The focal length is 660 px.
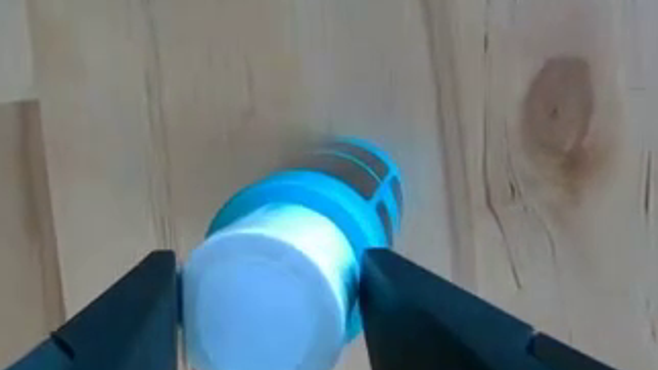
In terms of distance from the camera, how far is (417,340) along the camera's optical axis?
0.282 ft

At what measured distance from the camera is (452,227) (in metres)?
0.191

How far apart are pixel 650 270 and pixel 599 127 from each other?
39 mm

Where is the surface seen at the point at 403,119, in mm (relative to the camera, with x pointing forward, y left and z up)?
(188, -20, 18)

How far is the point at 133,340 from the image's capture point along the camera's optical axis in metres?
0.070

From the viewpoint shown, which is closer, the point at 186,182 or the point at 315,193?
the point at 315,193

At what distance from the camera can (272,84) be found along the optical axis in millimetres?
192

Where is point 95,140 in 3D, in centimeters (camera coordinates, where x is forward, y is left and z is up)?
(20.4, 7.5, 1.4)

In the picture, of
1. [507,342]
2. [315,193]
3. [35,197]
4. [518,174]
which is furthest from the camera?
[35,197]

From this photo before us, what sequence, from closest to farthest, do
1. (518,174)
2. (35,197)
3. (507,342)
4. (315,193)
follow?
(507,342) < (315,193) < (518,174) < (35,197)

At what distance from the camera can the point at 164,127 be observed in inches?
7.86

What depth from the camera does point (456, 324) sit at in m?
0.081

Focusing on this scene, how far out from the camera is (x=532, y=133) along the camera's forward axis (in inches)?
7.23

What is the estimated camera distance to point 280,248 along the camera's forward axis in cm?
9.5

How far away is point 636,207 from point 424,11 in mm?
74

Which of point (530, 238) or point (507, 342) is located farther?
point (530, 238)

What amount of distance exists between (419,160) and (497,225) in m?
0.027

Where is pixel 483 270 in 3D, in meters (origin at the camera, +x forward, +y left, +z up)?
(0.192, -0.041, -0.023)

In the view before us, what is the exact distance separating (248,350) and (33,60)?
0.491 feet

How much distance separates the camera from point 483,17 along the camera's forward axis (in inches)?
7.11

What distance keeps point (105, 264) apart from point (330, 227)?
0.428 feet

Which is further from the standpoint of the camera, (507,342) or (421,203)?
(421,203)

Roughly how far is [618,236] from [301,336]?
4.63 inches
